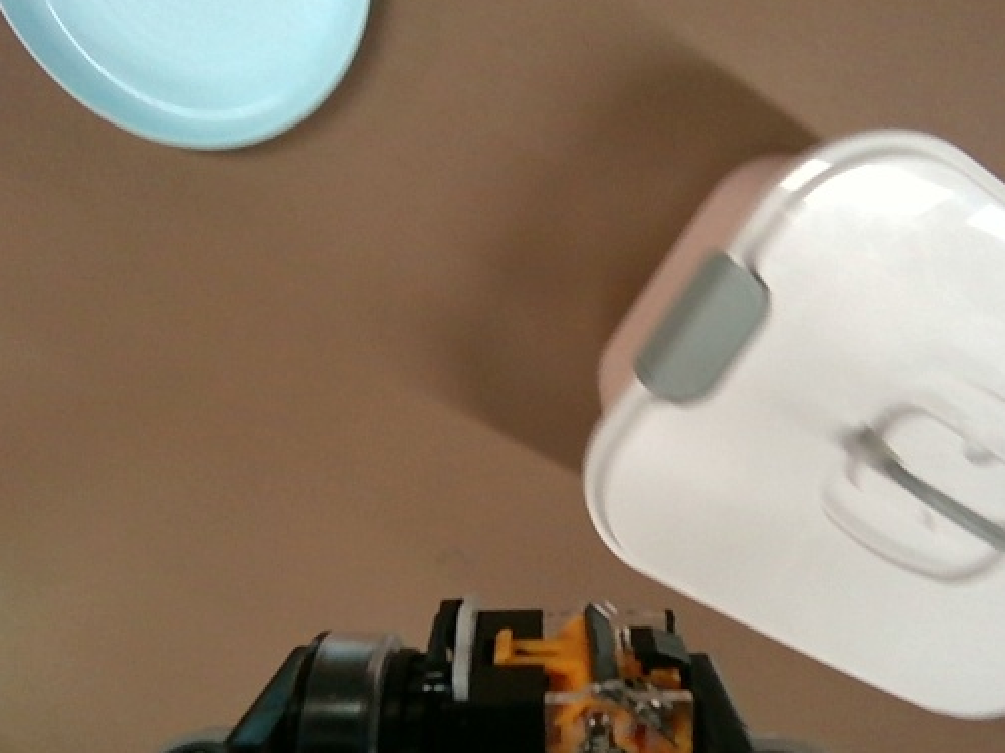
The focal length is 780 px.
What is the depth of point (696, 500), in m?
0.373
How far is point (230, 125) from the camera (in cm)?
41.3
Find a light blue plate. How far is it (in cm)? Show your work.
Location: (204, 33)
Edge pixels: (19, 35), (360, 35)
Size in the image = 360 − 19 = 341 px
Physical size ≈ 16.8 cm
Distance = focal length × physical size / size in the image = 780 × 16.8 / 341 = 38.4 cm
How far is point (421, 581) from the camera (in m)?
0.563
